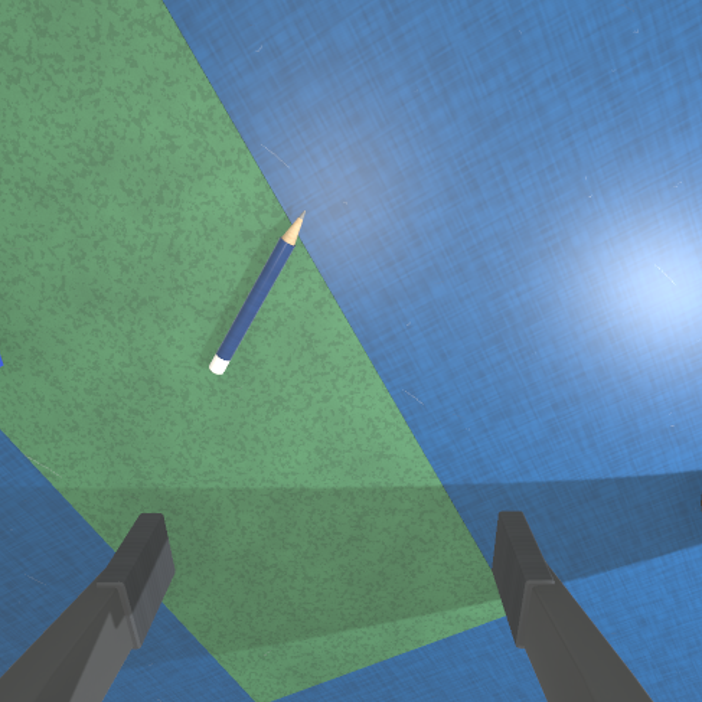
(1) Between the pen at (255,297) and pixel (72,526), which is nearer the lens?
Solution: the pen at (255,297)
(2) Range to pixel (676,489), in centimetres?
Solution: 35.4 cm
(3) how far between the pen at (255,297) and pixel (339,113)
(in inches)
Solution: 4.6 in
